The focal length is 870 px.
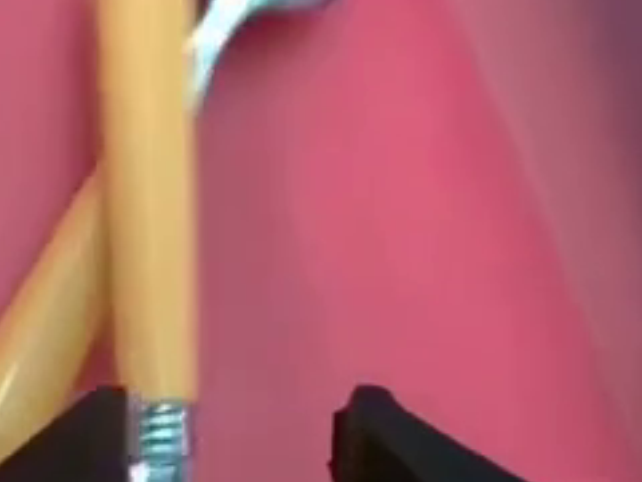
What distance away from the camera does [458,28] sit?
221 mm

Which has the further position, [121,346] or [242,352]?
[242,352]

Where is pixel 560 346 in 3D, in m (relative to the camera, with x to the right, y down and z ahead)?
(0.051, 0.024, 0.204)

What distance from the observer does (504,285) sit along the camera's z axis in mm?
203

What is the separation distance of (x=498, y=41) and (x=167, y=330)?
12.5 centimetres

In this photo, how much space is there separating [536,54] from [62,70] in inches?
4.60

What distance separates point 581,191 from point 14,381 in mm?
142

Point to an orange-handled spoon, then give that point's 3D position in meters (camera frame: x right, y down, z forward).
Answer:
(145,170), at (-0.030, -0.012, 0.145)

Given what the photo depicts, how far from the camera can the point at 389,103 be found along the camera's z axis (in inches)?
8.09

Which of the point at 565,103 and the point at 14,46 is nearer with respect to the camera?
the point at 14,46

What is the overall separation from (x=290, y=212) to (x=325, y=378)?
0.04 m

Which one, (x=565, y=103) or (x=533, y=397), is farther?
(x=565, y=103)

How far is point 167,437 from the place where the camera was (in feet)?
0.43

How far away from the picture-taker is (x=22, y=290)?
0.469 feet

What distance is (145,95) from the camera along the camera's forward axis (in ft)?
0.49

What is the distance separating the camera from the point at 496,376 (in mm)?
194

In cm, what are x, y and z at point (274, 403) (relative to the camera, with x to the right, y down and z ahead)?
(-0.9, 3.1, 16.7)

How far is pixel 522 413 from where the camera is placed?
0.635 feet
